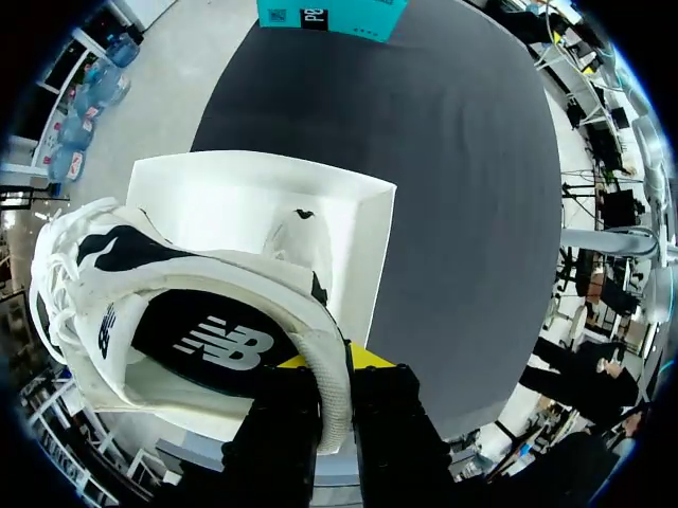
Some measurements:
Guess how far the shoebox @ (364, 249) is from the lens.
Looks like 279 mm.
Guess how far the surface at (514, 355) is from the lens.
Looks like 460 mm.
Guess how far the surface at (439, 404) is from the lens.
Looks like 434 mm.
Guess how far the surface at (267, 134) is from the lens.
Looks like 312 mm.
